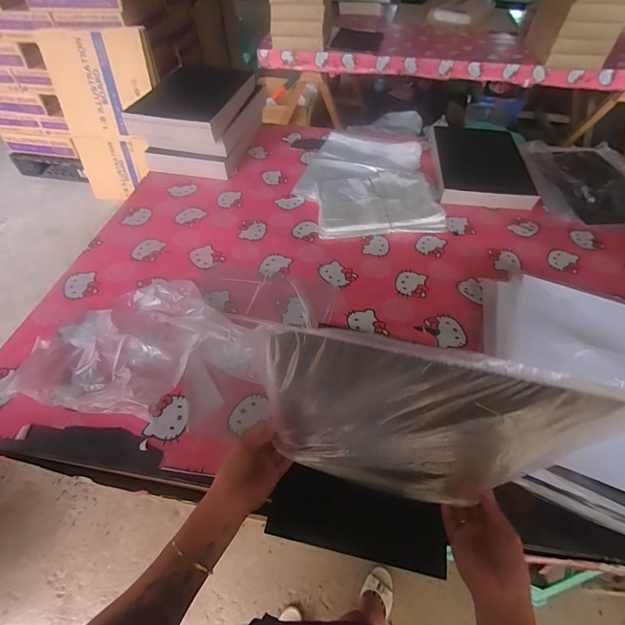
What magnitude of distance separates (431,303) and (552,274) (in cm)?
33.6

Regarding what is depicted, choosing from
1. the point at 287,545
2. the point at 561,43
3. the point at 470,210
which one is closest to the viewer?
the point at 470,210

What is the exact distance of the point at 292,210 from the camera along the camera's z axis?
1.04 m

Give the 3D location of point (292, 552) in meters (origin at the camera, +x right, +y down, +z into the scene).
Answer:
(-0.070, 0.854, 1.290)

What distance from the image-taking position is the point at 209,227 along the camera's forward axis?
992mm

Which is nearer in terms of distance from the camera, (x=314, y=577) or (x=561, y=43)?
(x=314, y=577)

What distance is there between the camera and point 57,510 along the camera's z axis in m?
1.36

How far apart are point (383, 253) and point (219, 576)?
1184mm

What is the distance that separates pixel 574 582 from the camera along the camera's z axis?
1.13 m

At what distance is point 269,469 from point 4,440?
46.2 cm

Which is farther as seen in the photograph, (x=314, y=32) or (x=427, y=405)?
(x=314, y=32)

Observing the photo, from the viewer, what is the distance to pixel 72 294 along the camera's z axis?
2.680 ft

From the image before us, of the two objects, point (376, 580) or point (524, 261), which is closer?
point (524, 261)

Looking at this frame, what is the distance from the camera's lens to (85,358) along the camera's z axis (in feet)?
2.26

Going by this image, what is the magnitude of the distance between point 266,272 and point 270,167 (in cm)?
50.2

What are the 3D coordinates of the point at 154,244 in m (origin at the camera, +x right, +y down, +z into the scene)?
(-0.412, -0.176, 0.943)

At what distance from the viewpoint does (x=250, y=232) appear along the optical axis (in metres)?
0.97

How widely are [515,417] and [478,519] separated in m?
0.28

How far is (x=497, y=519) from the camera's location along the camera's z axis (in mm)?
439

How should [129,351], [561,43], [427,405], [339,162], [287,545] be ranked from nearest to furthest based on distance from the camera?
[427,405]
[129,351]
[339,162]
[287,545]
[561,43]

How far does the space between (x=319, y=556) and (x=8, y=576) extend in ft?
3.51

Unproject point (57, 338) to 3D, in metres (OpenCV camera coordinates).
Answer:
(-0.513, 0.051, 0.728)

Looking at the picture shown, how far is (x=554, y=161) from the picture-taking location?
118.8cm
